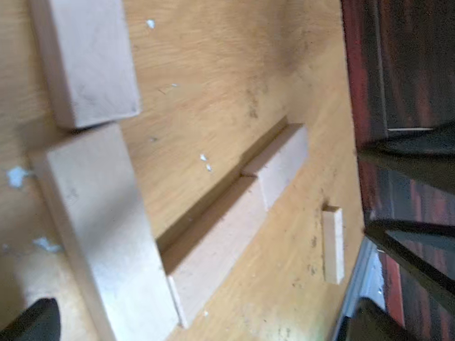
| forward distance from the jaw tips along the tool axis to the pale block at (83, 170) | 2.6 centimeters |
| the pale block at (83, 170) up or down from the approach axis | up |
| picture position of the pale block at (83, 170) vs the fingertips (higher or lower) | higher |
